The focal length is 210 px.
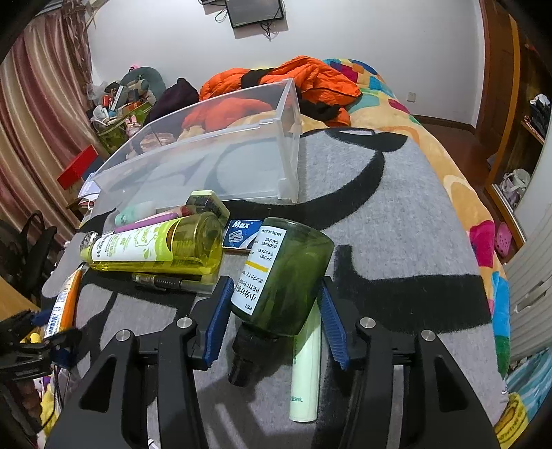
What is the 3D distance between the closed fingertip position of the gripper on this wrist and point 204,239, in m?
0.059

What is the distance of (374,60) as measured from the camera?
3.823ft

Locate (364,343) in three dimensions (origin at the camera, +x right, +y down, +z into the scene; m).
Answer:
(0.034, 0.042, 0.066)

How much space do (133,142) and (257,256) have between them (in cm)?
31.3

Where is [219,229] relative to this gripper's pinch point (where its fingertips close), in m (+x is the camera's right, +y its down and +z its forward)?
(-0.043, -0.037, 0.039)

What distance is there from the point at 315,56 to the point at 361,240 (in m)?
1.779

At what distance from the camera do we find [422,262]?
0.124m

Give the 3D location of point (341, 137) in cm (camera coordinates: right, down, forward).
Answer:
(8.2, -10.8, 22.5)

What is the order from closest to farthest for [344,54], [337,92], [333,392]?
[333,392]
[337,92]
[344,54]

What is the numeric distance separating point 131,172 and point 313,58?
846mm

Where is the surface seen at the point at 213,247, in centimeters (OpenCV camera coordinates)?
(-4.4, 1.4, 15.7)

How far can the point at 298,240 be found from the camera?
89mm

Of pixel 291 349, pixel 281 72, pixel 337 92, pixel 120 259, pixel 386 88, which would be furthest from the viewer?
pixel 386 88

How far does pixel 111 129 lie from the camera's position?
131.7cm

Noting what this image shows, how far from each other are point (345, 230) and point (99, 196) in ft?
1.459

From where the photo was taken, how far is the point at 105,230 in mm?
236

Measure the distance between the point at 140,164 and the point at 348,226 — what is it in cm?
19.7

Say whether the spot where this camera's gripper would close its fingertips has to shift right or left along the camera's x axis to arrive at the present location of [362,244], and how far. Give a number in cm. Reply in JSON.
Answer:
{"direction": "right", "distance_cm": 6.6}

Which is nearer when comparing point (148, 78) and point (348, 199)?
point (348, 199)

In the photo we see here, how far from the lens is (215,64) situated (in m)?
1.339

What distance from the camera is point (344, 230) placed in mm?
159

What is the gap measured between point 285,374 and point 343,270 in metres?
0.079

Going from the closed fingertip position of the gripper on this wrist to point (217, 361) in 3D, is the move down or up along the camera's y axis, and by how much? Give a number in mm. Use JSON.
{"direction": "down", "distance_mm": 48}

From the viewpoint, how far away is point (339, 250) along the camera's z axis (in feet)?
0.492

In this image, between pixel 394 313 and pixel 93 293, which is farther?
pixel 93 293

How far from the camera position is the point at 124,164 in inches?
6.79

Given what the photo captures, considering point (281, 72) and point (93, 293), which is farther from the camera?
point (281, 72)
